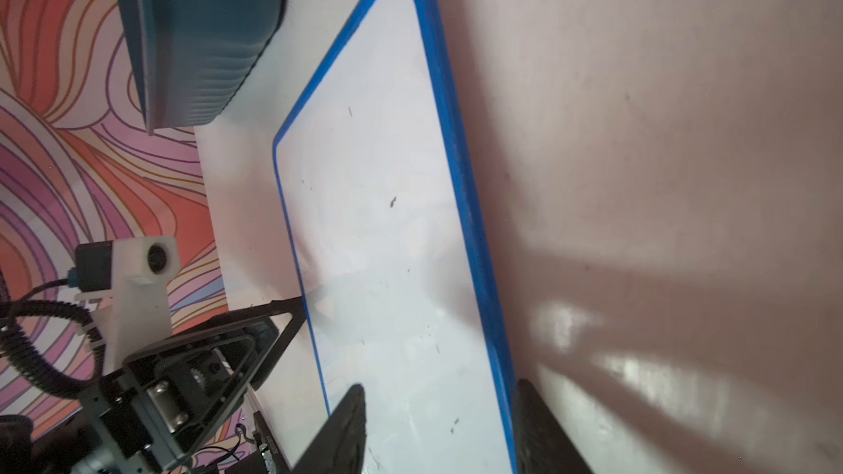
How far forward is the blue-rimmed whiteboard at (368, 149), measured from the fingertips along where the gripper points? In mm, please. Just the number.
77

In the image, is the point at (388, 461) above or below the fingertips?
below

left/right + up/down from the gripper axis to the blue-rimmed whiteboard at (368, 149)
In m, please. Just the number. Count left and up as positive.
(+0.033, +0.051)

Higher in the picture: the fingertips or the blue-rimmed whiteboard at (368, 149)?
the blue-rimmed whiteboard at (368, 149)

